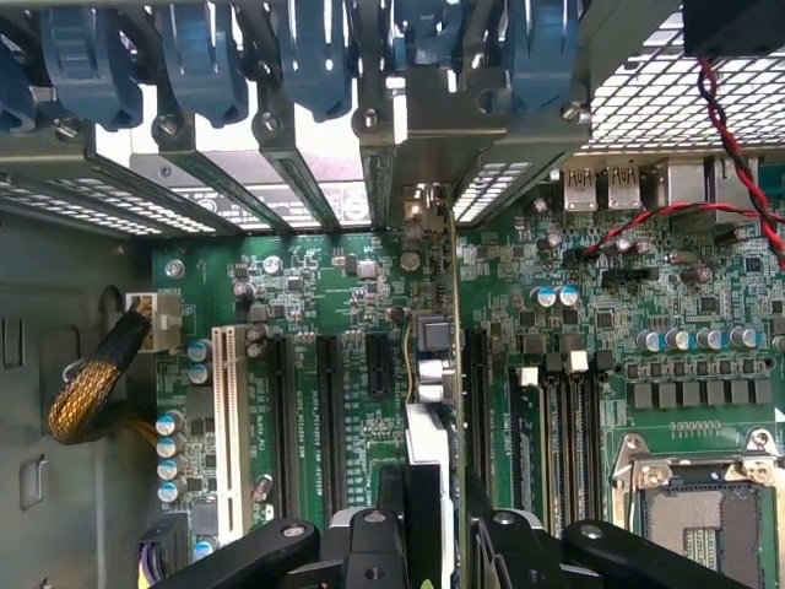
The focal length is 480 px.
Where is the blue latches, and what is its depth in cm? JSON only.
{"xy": [202, 61], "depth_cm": 8.2}
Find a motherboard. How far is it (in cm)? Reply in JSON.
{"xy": [307, 281], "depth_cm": 20.7}
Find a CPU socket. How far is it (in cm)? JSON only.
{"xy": [699, 515], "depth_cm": 20.5}
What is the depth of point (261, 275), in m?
0.206
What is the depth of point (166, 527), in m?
0.195
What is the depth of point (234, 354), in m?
0.192
